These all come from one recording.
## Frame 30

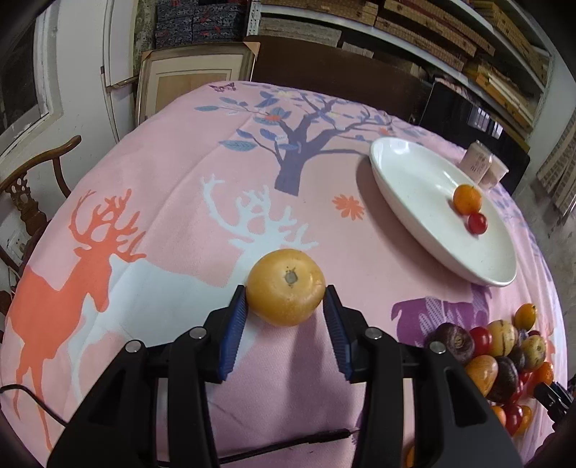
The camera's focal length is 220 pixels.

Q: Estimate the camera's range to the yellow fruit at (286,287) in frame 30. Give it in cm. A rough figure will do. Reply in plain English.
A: 11 centimeters or so.
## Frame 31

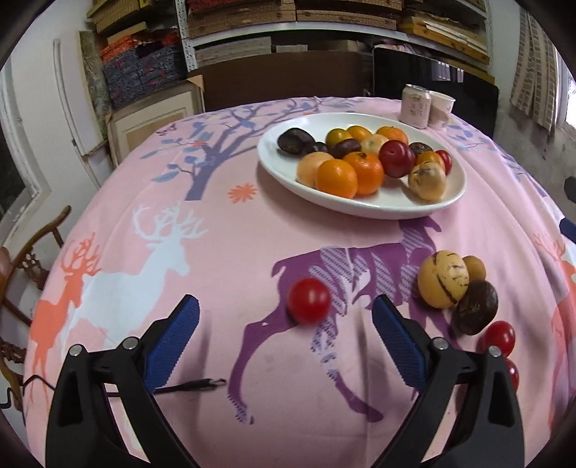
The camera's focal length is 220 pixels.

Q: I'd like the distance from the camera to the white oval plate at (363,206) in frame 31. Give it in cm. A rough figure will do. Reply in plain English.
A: Roughly 15 centimeters from the viewpoint.
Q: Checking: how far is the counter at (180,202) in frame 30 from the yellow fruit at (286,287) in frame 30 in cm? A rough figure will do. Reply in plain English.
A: Straight line: 12 centimeters.
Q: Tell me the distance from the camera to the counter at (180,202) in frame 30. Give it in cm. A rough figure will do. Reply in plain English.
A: I'd estimate 16 centimeters.
